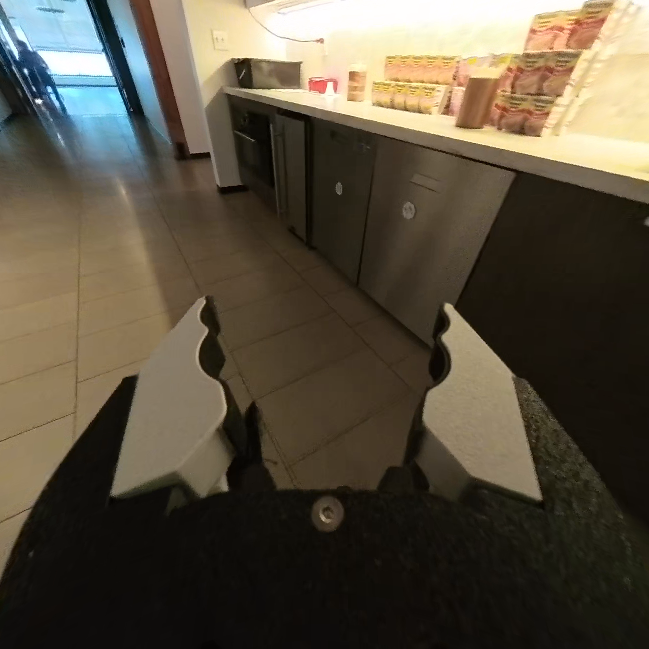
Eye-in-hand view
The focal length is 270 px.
range to the spot at <618, 262> - 2.2ft
camera range to the spot at <288, 278> - 5.9ft
the spot at <592, 361> range from camera - 2.5ft
farther from lens, the spot at <186, 163> or the spot at <245, 384> - the spot at <186, 163>
lens-to-spot at <112, 160> distance - 11.9ft
camera-to-spot at <311, 23> distance - 6.7ft
